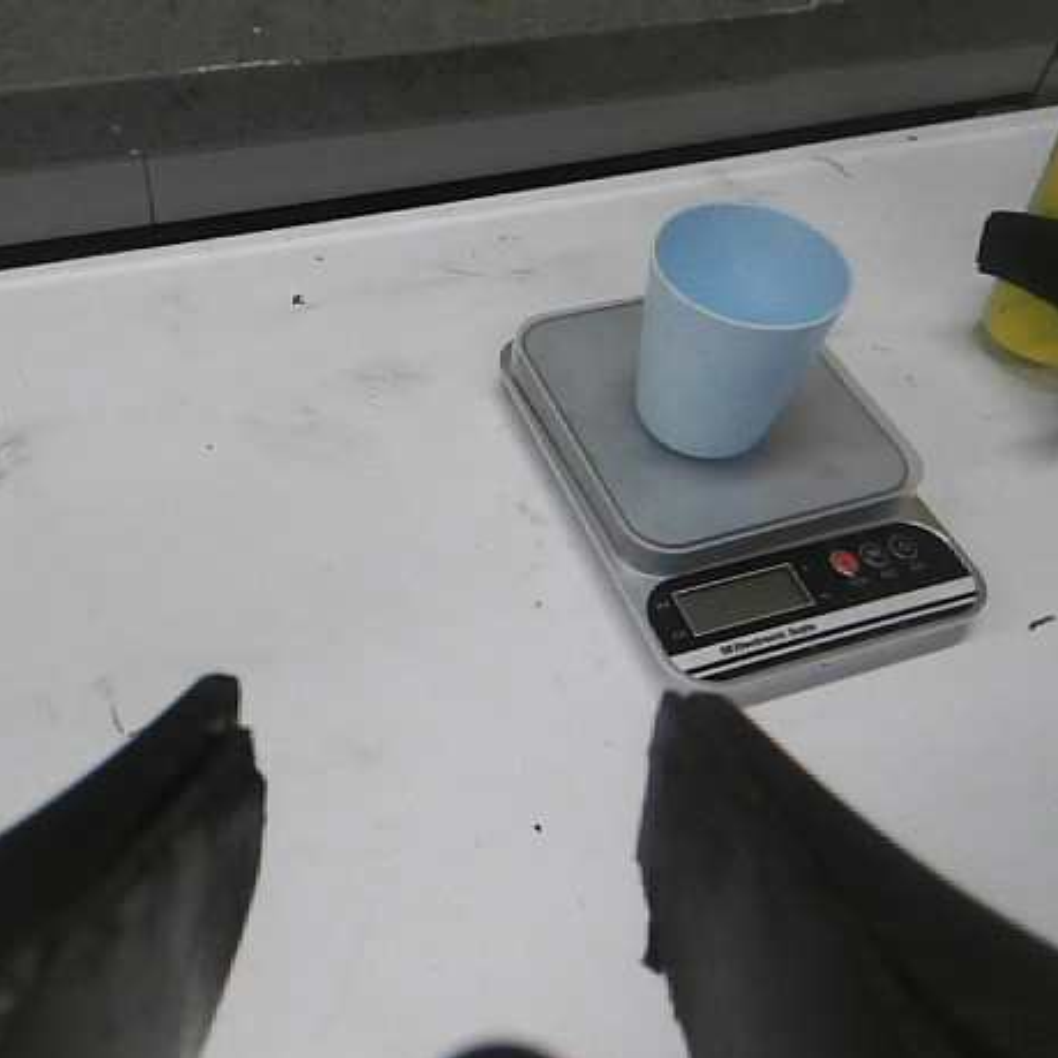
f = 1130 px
<question>How long would a straight line from the cup at (734,330) to the scale at (752,494) be? Report lengths in inches. Answer in JSON.</question>
<answer>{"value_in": 3.4}</answer>
<question>How wide should I open the fingers to get around the cup? Report lengths in inches. Answer in JSON.</question>
<answer>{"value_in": 2.7}</answer>
<question>What's the real length of the cup, longest dimension? Report lengths in inches. Answer in JSON.</question>
<answer>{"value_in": 4.0}</answer>
